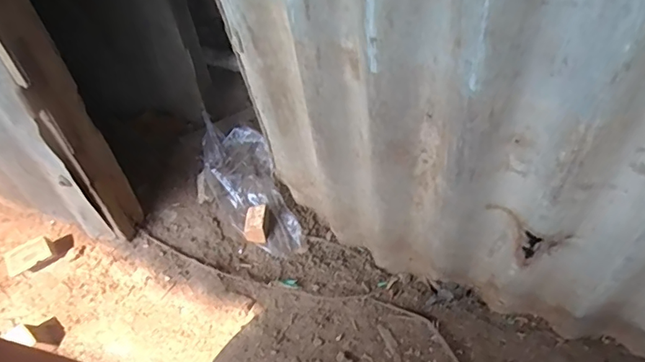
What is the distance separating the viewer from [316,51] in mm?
422

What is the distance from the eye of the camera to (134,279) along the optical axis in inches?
26.14

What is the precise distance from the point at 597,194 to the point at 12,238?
74.3 centimetres

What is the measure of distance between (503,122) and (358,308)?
354mm

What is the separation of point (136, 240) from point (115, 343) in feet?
0.477

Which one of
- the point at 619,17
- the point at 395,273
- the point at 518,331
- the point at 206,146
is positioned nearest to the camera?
the point at 619,17

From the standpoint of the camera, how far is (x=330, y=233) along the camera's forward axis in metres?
0.702

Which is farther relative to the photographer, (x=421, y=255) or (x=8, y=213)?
(x=8, y=213)

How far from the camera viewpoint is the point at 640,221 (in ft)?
1.271

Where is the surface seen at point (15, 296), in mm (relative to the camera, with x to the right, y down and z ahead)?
(-413, 156, 663)

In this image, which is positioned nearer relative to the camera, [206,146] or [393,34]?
[393,34]

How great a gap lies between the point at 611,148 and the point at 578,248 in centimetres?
15.4

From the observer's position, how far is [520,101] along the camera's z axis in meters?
0.352

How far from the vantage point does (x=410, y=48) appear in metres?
0.363

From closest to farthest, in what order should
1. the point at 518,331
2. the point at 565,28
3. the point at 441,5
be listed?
1. the point at 565,28
2. the point at 441,5
3. the point at 518,331

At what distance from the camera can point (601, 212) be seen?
1.362 feet

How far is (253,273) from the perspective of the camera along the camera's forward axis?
68.0cm

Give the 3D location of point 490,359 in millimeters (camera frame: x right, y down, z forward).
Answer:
(200, 212, 586)

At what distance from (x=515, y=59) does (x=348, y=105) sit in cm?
18.4

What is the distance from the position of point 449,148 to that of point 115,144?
57.8 centimetres

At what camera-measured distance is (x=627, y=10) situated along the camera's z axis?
0.845ft

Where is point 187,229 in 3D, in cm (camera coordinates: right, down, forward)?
(-19.5, 7.0, 71.2)

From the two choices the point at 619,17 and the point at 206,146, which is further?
the point at 206,146
